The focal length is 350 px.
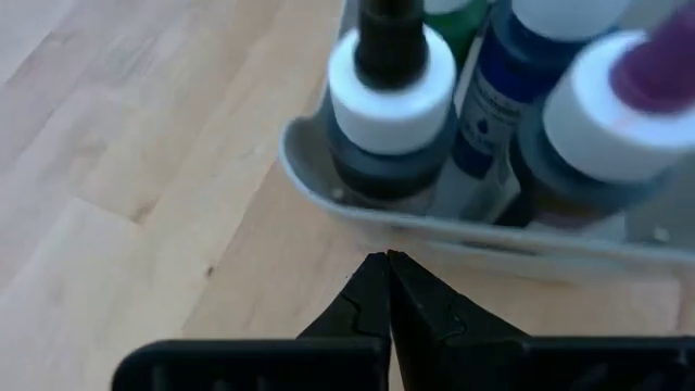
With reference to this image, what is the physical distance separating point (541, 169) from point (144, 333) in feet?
0.568

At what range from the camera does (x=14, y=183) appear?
0.636 feet

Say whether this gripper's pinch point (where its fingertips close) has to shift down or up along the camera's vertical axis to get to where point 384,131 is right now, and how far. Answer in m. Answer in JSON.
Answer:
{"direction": "up", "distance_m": 0.035}

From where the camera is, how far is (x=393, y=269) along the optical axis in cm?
9.0

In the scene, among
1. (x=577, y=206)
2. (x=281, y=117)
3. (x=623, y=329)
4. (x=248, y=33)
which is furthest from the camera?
(x=248, y=33)

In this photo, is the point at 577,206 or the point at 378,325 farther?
the point at 577,206

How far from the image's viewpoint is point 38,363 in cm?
15.8

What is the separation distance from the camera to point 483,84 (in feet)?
0.389

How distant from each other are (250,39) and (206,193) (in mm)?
103

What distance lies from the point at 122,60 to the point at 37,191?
3.65 inches

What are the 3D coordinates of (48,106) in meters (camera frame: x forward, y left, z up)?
(0.211, 0.184, 0.056)

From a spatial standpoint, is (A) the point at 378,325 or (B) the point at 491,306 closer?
(A) the point at 378,325

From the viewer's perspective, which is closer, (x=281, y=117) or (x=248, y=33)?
(x=281, y=117)

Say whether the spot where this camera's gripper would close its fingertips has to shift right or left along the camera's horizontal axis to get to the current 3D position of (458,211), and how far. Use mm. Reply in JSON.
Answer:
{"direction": "right", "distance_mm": 40}

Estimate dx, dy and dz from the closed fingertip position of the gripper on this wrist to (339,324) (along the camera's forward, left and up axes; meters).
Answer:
(-0.047, 0.012, -0.003)

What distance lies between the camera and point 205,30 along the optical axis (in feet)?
0.730

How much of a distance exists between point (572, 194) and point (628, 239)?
100 mm

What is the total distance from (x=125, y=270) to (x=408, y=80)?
0.542 feet

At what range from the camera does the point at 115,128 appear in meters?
0.201

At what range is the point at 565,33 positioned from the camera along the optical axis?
3.59 inches

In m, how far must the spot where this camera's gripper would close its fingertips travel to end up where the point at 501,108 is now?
0.066

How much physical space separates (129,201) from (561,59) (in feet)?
0.656

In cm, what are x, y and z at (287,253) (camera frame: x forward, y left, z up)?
(16.7, 3.0, -2.6)

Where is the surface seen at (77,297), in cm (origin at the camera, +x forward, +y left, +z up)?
(16.8, 13.2, -4.7)

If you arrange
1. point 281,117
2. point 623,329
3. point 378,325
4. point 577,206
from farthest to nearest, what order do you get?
point 281,117 → point 623,329 → point 577,206 → point 378,325

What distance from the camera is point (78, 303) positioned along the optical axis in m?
0.167

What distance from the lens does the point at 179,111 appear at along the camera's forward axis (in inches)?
7.95
